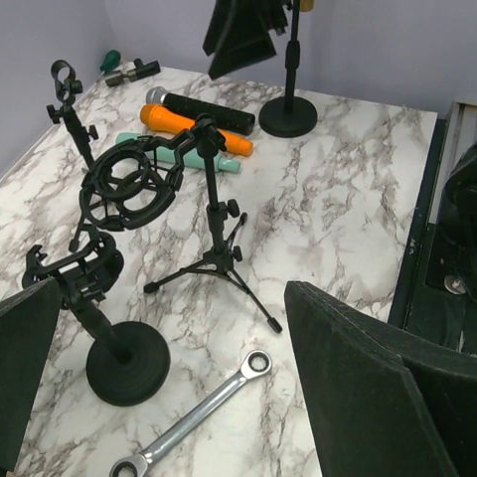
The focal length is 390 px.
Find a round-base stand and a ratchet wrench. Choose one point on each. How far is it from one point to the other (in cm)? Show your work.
Round-base stand: at (123, 385), depth ≈ 48.2 cm
Ratchet wrench: at (258, 363), depth ≈ 48.8 cm
Gap in the image plane ≈ 17.1 cm
Depth gap = 48.8 - 48.2 = 0.6 cm
Straight-line distance = sqrt(gap in the image plane^2 + depth gap^2) = sqrt(17.1^2 + 0.6^2) = 17.1 cm
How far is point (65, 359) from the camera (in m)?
0.53
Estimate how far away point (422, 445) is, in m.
0.07
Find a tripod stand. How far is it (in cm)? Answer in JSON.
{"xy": [223, 255], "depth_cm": 50.6}
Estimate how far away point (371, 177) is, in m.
0.64
